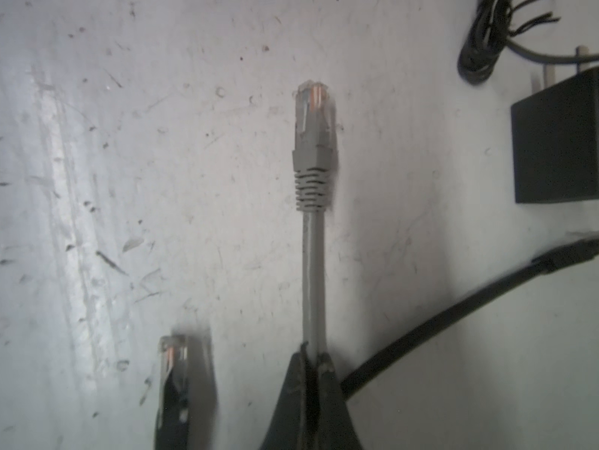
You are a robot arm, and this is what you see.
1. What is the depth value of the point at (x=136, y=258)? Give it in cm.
Around 8.8 cm.
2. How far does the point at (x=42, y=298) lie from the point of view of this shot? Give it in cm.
Maybe 8.3 cm.
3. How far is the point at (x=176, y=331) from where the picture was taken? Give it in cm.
The camera is 9.1 cm from the point at (x=176, y=331).
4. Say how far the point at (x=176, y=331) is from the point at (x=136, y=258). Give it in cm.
About 2.7 cm, straight-line.
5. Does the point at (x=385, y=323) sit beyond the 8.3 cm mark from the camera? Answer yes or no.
yes
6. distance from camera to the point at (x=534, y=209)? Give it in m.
Roughly 0.128 m.
